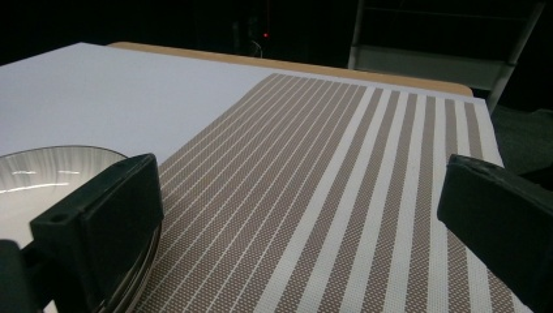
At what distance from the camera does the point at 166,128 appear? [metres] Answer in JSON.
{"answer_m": 0.330}
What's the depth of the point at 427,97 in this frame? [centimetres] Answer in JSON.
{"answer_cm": 37.7}
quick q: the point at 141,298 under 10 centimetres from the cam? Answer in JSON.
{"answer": false}
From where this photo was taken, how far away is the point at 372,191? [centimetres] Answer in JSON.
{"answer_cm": 23.8}
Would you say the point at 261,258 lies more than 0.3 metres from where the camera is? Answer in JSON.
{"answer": false}
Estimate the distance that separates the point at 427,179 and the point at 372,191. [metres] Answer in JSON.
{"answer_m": 0.054}
